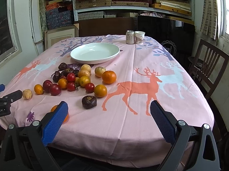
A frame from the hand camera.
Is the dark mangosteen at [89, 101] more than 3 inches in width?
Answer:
no
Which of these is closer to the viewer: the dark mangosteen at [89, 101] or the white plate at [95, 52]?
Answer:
the dark mangosteen
